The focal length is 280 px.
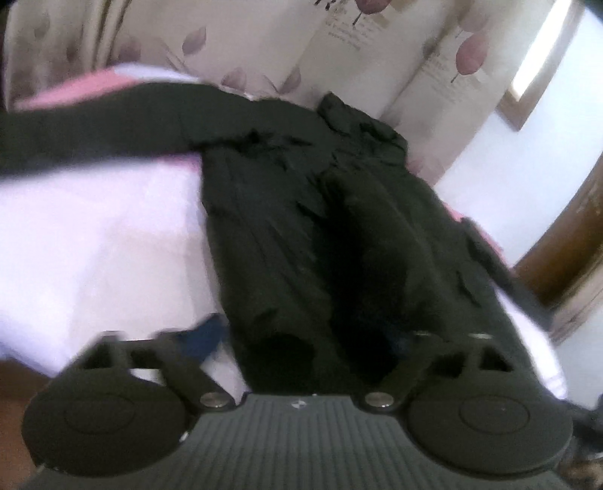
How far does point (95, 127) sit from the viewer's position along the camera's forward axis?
212mm

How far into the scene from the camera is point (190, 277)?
0.173m

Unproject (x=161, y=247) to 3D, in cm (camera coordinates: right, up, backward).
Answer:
(-9.2, 0.6, -17.7)

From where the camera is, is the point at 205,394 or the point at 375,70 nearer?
the point at 205,394

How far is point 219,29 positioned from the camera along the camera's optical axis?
1.470ft

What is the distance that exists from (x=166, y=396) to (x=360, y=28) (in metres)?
0.629

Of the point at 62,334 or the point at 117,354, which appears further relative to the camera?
the point at 62,334

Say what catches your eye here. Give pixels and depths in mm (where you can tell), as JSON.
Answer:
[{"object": "coat", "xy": [320, 234]}, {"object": "bed", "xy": [106, 234], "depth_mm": 159}, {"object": "curtain", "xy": [245, 42], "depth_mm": 476}]

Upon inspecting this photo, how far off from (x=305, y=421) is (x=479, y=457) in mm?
39

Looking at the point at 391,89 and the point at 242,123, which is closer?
the point at 242,123

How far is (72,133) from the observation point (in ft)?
0.644

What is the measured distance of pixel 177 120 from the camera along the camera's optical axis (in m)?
0.262

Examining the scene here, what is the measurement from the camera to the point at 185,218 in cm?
20.7

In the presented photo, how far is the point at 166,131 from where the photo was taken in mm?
252

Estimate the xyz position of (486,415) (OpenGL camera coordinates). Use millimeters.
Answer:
(44, -37, -46)

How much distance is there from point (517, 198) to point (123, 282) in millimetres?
1020

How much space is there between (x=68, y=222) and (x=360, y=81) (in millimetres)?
596

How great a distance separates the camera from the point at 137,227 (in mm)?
177
